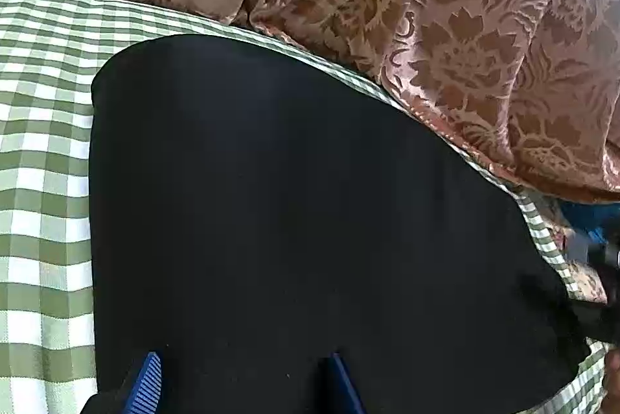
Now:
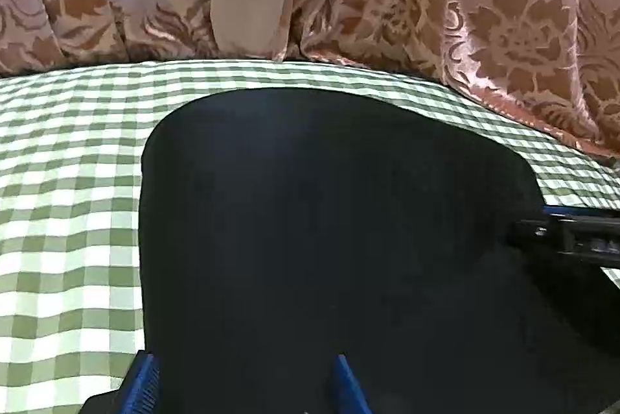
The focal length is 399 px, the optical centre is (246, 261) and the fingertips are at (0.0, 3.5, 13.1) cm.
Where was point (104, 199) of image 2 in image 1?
[42, 120]
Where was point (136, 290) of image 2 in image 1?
[73, 222]
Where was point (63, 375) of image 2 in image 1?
out of view
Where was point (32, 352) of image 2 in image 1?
out of view
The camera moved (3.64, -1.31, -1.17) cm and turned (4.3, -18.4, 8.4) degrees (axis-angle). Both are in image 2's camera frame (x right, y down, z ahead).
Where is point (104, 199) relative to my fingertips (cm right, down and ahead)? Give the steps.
Same point in image 1: (42, 120)
Lens distortion: too large to triangulate
Depth ≈ 26.5 cm
Right of the camera ≈ -9.9 cm
Down from the camera ≈ -4.4 cm
From the fingertips = (right, down, depth) − fingertips = (-9.9, -4.4, 26.5) − (0.0, 3.5, 13.1) = (-9.9, -7.9, 13.4) cm
Would closing now pinch that exact spot? no
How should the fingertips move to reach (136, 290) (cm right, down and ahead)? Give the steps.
Same point in image 1: (73, 222)
Lens distortion: too large to triangulate
Depth ≈ 22.3 cm
Right of the camera ≈ -6.3 cm
Down from the camera ≈ 1.6 cm
From the fingertips = (right, down, depth) − fingertips = (-6.3, 1.6, 22.3) − (0.0, 3.5, 13.1) = (-6.3, -1.9, 9.2) cm
Would closing now pinch that exact spot? no
